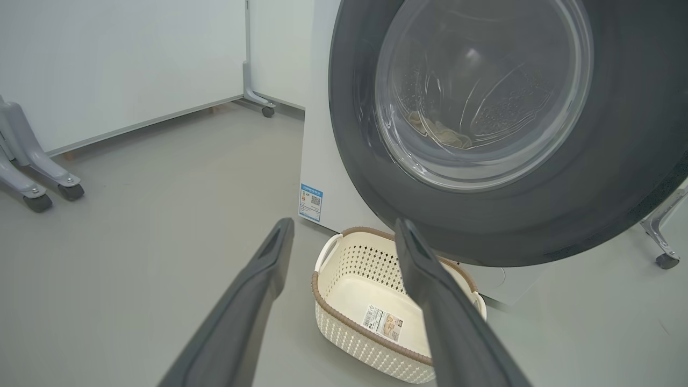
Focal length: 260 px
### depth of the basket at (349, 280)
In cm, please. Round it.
The depth of the basket at (349, 280) is 64 cm.

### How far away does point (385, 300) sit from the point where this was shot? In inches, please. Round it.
In camera coordinates, point (385, 300) has a depth of 24 in.

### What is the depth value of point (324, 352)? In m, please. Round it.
Point (324, 352) appears at a camera distance of 0.51 m.

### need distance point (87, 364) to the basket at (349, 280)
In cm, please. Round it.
Between point (87, 364) and the basket at (349, 280), the distance is 51 cm.

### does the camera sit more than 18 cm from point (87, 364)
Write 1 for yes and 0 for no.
1

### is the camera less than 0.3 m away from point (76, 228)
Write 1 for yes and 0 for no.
0

